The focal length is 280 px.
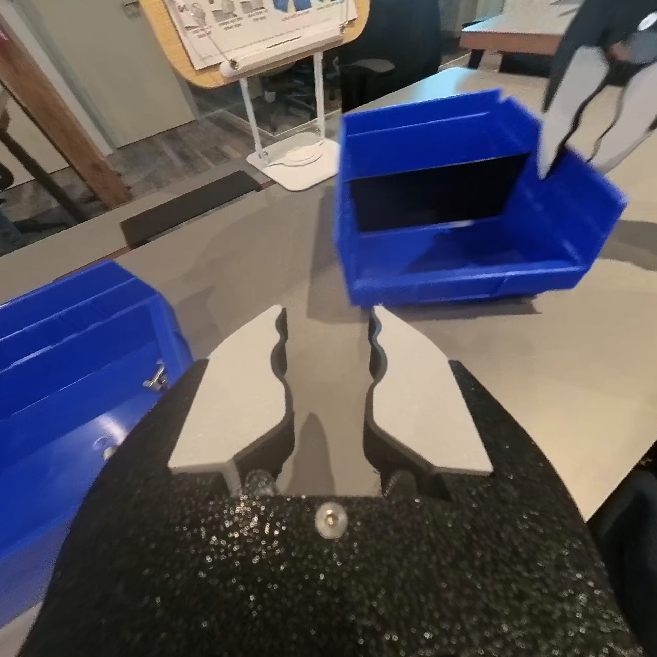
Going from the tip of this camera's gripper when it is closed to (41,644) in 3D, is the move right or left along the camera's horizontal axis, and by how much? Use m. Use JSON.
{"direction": "left", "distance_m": 0.042}

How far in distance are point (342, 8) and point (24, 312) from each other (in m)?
0.600

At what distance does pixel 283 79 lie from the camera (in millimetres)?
2846

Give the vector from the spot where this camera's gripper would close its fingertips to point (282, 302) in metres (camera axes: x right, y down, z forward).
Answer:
(-0.057, -0.022, 0.192)

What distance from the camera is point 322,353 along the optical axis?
0.933 ft

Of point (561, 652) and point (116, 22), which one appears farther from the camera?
point (116, 22)

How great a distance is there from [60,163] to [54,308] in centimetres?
388.9

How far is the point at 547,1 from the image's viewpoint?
772 millimetres

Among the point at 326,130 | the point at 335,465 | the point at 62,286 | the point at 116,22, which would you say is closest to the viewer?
the point at 335,465

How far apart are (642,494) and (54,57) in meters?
4.161

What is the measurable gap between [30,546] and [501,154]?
0.535 m

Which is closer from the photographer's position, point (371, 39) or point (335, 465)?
point (335, 465)

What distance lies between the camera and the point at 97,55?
2.504 meters

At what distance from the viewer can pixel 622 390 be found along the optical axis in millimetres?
223

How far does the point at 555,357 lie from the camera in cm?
24.8

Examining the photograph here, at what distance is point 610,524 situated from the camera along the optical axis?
0.181 m

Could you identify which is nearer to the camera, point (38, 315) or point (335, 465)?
point (335, 465)

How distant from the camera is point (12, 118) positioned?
244.7 cm

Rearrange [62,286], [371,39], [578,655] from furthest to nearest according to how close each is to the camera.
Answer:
[371,39]
[62,286]
[578,655]

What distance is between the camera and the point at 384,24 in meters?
1.022

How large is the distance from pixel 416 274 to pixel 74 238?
0.605 m

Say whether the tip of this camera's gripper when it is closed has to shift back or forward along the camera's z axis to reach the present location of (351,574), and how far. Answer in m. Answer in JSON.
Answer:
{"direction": "back", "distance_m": 0.101}

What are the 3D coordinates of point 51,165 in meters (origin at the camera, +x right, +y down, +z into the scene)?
(-2.783, -1.633, 2.766)

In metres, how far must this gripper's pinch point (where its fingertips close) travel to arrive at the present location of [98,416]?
0.281

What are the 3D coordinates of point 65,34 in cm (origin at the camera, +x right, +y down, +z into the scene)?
(-222.7, -249.4, 233.5)

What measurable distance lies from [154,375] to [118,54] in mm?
3885

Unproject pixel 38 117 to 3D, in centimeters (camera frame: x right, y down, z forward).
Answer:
(-172.4, -125.6, 163.8)
